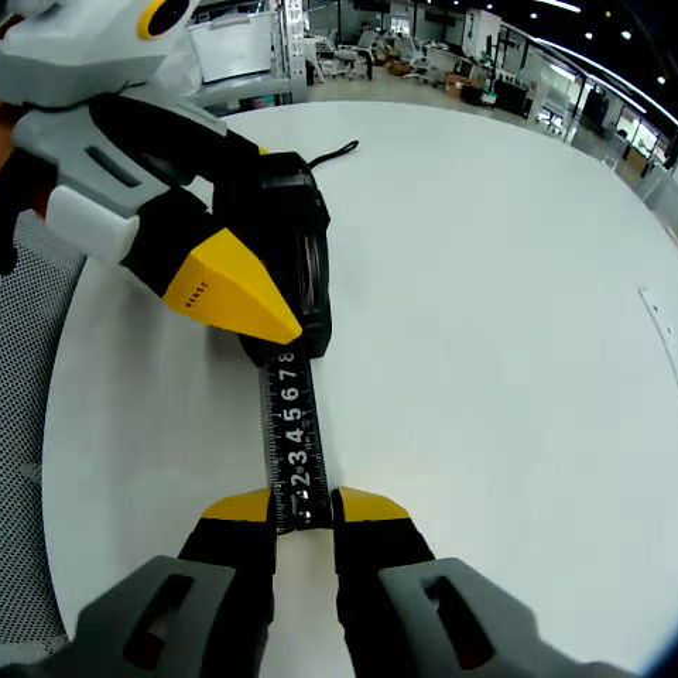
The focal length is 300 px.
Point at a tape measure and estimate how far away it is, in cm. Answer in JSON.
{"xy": [295, 462], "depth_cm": 11.9}
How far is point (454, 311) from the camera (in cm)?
16.7
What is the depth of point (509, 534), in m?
0.106
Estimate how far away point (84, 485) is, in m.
0.126
